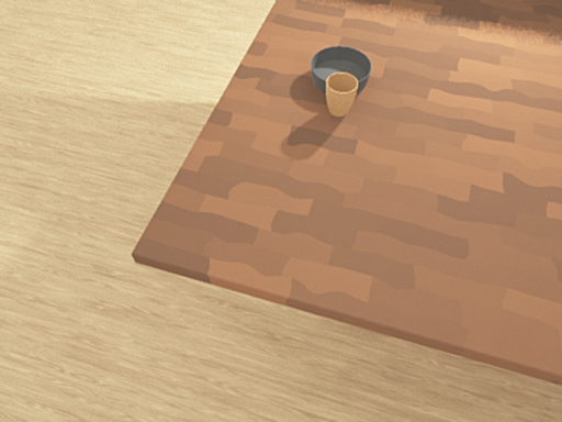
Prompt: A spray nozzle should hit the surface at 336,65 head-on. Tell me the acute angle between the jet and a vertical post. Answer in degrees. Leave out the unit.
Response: 1

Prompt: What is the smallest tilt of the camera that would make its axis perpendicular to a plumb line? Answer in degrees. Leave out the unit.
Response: 54

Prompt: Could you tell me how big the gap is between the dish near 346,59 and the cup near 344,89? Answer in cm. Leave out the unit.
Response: 0.8

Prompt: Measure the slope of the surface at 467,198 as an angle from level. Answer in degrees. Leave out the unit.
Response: 0

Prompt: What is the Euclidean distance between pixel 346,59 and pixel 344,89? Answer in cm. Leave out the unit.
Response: 12.8

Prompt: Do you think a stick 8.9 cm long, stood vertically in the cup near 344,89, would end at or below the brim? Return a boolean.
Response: false

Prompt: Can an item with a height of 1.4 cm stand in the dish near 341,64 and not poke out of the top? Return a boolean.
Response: true

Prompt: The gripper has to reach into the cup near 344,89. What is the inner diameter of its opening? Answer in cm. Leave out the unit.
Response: 5.4

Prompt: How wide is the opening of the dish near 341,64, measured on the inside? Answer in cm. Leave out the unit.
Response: 11.8

